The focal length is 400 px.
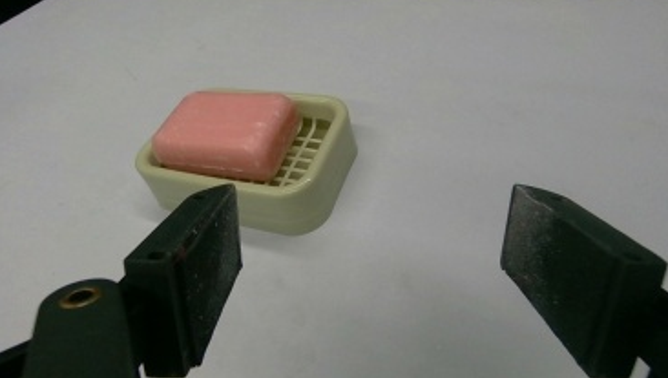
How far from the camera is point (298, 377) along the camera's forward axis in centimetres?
17.4

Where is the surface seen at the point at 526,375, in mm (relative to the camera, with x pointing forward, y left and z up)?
(159, -79, -76)

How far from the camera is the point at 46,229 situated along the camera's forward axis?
0.264 meters

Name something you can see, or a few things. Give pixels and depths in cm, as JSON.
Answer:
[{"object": "cream soap dish", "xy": [313, 194], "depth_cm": 21.0}]

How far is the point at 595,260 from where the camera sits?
2.75 inches

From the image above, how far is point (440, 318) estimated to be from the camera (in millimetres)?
180

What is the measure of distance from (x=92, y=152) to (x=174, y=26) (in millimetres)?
199

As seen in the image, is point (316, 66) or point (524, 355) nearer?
point (524, 355)

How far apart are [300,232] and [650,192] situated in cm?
18.6

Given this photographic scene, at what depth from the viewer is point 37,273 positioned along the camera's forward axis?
9.44 inches

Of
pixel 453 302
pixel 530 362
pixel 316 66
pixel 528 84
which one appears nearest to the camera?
pixel 530 362

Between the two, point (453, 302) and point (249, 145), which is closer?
point (453, 302)

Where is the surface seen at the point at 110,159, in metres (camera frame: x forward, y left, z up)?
(0.302, 0.169, 0.022)

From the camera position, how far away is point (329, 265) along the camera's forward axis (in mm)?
208

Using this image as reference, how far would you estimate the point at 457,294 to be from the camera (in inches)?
7.30

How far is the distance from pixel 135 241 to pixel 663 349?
25.1 centimetres

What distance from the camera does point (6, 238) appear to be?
0.870 ft

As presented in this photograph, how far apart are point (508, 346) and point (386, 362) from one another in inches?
2.08
